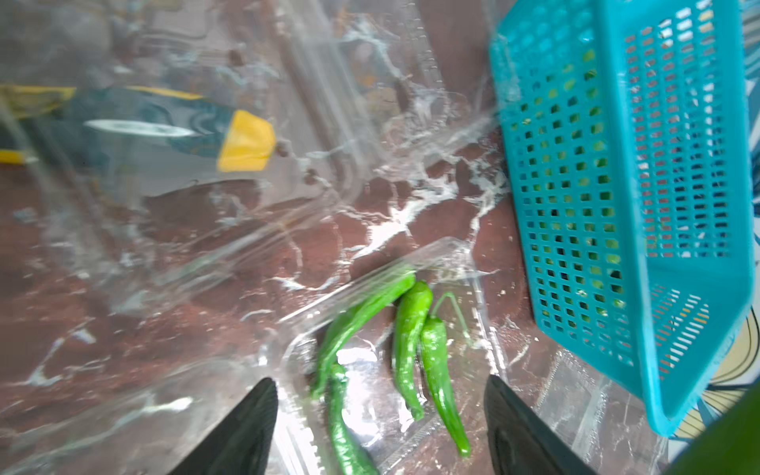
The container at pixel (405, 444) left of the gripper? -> No.
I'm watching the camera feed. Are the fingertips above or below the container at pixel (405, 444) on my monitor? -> The fingertips appear above the container at pixel (405, 444) in the picture.
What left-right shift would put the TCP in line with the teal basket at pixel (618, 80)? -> About 0.146 meters right, I think.
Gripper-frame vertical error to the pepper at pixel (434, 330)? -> The gripper should go 0.063 meters down.
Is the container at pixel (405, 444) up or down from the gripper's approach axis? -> Shift down.
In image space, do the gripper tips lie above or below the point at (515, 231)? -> In the photo, the gripper tips are below the point at (515, 231).
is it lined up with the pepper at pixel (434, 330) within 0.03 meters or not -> No.
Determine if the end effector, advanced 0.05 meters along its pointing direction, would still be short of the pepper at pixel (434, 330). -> Yes.
